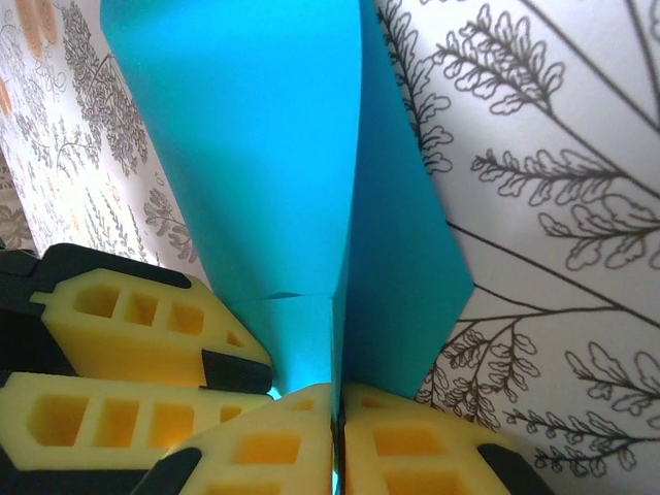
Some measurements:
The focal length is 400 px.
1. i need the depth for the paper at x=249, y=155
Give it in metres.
About 0.090 metres.
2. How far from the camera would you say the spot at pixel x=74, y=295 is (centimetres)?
Close to 10.4 centimetres.
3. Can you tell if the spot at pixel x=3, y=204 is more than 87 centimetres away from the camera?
No.
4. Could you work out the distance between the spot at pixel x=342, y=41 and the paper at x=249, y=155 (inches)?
1.4 inches
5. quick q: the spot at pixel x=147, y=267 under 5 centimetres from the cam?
No.
